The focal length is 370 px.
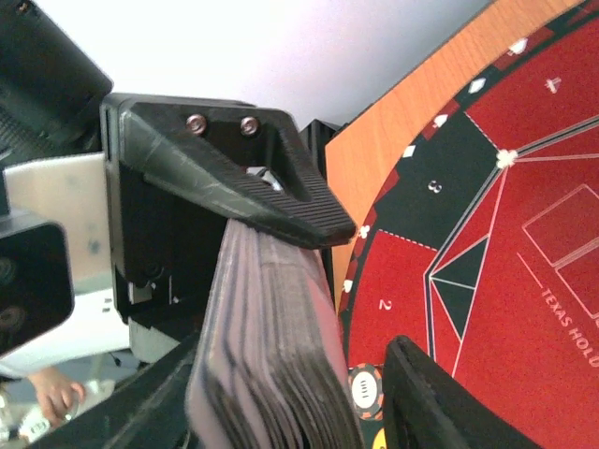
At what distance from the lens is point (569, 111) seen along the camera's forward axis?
0.845 ft

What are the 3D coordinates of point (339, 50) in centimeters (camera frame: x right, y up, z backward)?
(5.2, 22.4, -47.6)

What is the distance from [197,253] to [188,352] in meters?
0.087

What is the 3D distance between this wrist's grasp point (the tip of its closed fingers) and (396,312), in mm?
247

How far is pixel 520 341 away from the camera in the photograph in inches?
9.25

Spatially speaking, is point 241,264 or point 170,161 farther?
point 170,161

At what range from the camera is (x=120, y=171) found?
12.5cm

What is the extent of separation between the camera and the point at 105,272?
156mm

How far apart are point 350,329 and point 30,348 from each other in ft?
1.006

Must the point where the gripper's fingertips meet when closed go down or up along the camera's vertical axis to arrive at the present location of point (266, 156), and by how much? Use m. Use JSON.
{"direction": "up", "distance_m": 0.059}

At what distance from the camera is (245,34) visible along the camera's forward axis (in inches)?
17.95

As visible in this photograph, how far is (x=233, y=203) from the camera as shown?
10.5cm

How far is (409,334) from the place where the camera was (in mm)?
304

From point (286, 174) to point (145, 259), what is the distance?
6.5cm

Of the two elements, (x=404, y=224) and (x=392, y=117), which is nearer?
(x=404, y=224)

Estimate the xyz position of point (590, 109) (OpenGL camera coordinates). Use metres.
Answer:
(0.199, 0.077, -0.247)

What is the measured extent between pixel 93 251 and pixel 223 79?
1.388ft

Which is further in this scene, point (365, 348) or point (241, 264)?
point (365, 348)

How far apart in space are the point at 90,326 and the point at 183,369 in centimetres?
33.0

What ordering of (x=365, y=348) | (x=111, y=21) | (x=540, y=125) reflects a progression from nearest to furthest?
(x=540, y=125)
(x=365, y=348)
(x=111, y=21)

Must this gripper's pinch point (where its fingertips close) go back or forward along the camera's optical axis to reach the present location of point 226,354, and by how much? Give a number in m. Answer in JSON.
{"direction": "back", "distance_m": 0.033}

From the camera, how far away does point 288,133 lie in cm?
14.7

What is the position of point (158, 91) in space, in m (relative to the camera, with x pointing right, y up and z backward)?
(-0.204, 0.191, -0.528)

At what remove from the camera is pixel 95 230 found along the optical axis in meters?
0.146

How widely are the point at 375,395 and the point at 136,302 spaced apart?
0.677 feet

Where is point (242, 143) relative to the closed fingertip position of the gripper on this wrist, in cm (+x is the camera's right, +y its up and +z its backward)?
(-2.3, 6.3, -4.4)

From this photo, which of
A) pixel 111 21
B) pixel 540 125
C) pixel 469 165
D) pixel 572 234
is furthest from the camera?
pixel 111 21
